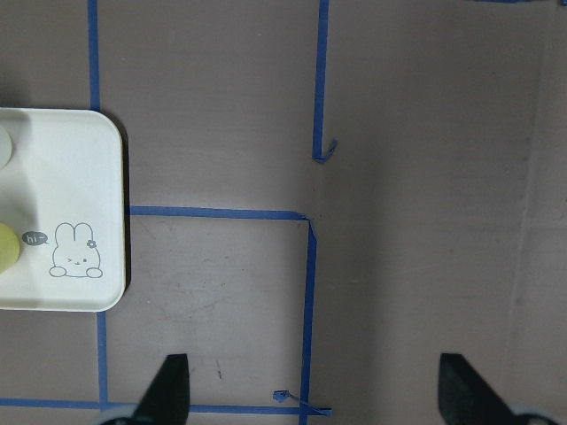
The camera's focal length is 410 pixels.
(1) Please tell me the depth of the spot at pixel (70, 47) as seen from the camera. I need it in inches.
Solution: 16.9 in
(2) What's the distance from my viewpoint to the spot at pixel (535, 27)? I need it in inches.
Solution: 17.1 in
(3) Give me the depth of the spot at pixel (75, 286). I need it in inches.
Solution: 18.5 in
